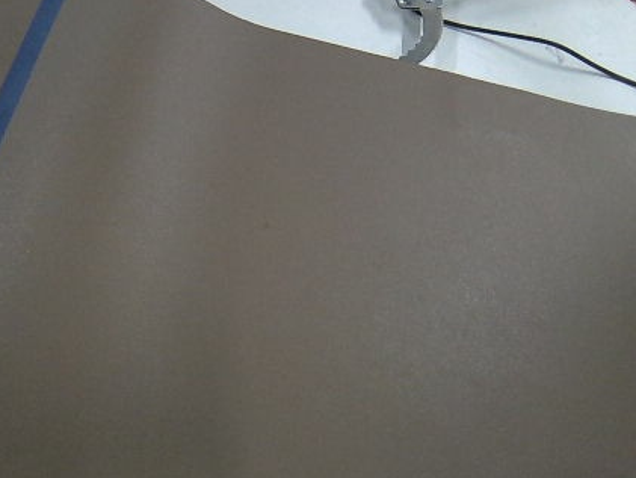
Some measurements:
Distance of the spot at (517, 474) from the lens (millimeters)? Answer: 264 mm.
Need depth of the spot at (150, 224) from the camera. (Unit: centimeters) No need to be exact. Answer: 28 cm.
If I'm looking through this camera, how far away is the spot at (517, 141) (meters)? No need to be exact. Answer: 0.36 m.
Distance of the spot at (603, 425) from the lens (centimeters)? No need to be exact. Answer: 28 cm.
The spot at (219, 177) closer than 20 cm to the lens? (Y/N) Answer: N.
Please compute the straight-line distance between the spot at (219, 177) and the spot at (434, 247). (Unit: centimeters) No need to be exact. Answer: 10 cm.
